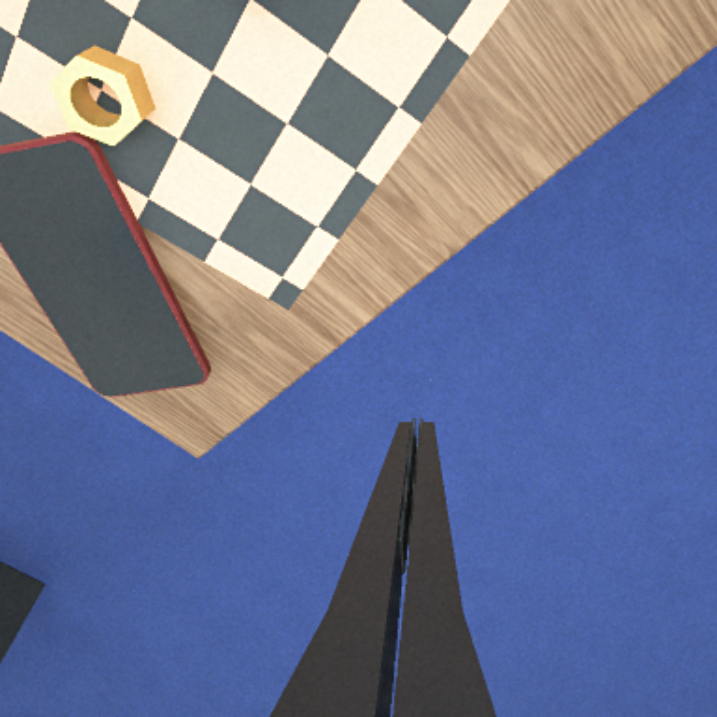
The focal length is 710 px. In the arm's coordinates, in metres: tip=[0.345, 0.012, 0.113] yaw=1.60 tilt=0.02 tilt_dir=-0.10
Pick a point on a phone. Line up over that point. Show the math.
Phone: at (90, 266)
Going straight down, the gripper lands at: (448, 108)
Offset right in the picture ≈ -0.177 m
Offset up in the picture ≈ -0.075 m
Picture right, in the arm's axes = (cos(yaw), sin(yaw)) = (cos(1.60), sin(1.60)) = (-0.029, 1.000)
Picture up, in the arm's axes = (-sin(yaw), cos(yaw)) = (-1.000, -0.029)
Move = offset right * picture right + offset up * picture up = -0.177 * (-0.029, 1.000) + (-0.075) * (-1.000, -0.029) = (0.080, -0.175) m
New position = tip + move = (0.345, 0.012) + (0.080, -0.175) = (0.425, -0.163) m
Length of the move = sqrt(0.080^2 + (-0.175)^2) = 0.192 m
Already lined up (within 0.02 m)? 0.192 >= 0.02, so no
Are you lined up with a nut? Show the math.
Nut: at (84, 105)
Going straight down, the gripper lands at: (448, 108)
Offset right in the picture ≈ -0.155 m
Offset up in the picture ≈ 0.004 m
Picture right, in the arm's axes = (cos(yaw), sin(yaw)) = (cos(1.60), sin(1.60)) = (-0.029, 1.000)
Picture up, in the arm's axes = (-sin(yaw), cos(yaw)) = (-1.000, -0.029)
Move = offset right * picture right + offset up * picture up = -0.155 * (-0.029, 1.000) + 0.004 * (-1.000, -0.029) = (0.000, -0.155) m
New position = tip + move = (0.345, 0.012) + (0.000, -0.155) = (0.345, -0.143) m
Length of the move = sqrt(0.000^2 + (-0.155)^2) = 0.155 m
Lined up (within 0.02 m)? 0.155 >= 0.02, so no
